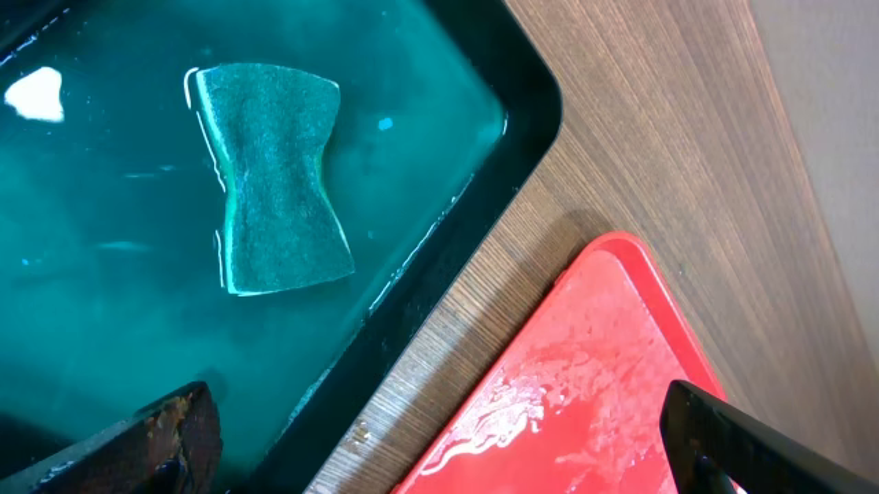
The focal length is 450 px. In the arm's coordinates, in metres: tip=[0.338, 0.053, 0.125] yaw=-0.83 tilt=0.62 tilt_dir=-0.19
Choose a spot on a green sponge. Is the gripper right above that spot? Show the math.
Green sponge: pixel (267, 104)
Going straight down, the gripper lands at: (296, 293)
Offset right in the picture ~ -0.016 m
Offset up in the picture ~ 0.081 m
Picture right, in the arm's axes = (cos(yaw), sin(yaw)) = (cos(-0.83), sin(-0.83)) = (0.675, -0.738)
Picture up, in the arm's axes = (-sin(yaw), cos(yaw)) = (0.738, 0.675)
Move = offset right * picture right + offset up * picture up = -0.016 * (0.675, -0.738) + 0.081 * (0.738, 0.675) = (0.049, 0.066) m
Goal = tip + move = (0.338, 0.053) + (0.049, 0.066) = (0.387, 0.119) m
Distance to move = sqrt(0.049**2 + 0.066**2) = 0.082 m
Lined up (within 0.02 m)? 0.082 >= 0.02, so no
